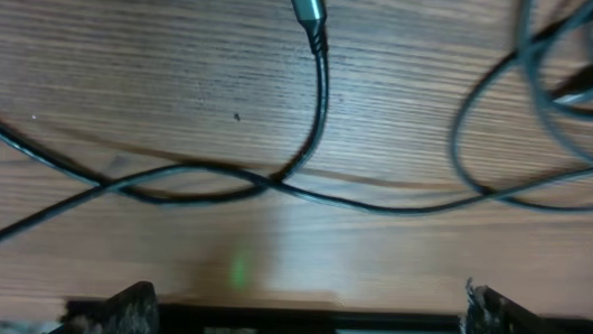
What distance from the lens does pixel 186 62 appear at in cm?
15.2

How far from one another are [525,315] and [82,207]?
0.790 ft

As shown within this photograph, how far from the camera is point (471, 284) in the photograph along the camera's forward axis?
0.307 metres

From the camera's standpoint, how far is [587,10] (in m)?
0.129

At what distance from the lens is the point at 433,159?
0.628 feet

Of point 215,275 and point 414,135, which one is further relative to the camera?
point 215,275

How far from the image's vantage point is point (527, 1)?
0.415 feet

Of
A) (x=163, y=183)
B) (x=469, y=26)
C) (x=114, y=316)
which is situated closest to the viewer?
(x=114, y=316)

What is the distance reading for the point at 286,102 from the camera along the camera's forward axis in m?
0.166

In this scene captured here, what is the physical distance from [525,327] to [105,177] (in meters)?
0.209

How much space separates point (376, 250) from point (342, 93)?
14.6 centimetres

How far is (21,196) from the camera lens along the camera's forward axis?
224mm

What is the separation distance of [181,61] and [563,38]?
153 mm

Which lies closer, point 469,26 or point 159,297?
point 469,26

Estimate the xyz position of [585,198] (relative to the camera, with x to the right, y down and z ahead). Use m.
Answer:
(0.179, 0.020, 0.213)

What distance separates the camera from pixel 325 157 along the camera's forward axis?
0.192 m

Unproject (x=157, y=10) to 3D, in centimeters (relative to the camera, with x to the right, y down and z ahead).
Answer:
(-5.1, -5.7, 13.6)

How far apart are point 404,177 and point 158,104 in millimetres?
133

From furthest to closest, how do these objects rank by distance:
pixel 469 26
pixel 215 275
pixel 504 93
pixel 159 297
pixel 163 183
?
pixel 159 297
pixel 215 275
pixel 163 183
pixel 504 93
pixel 469 26

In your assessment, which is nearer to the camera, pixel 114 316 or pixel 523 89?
pixel 114 316

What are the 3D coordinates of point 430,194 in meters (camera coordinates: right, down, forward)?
(0.080, 0.017, 0.215)

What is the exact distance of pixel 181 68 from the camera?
0.507ft

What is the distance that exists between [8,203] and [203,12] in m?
0.187
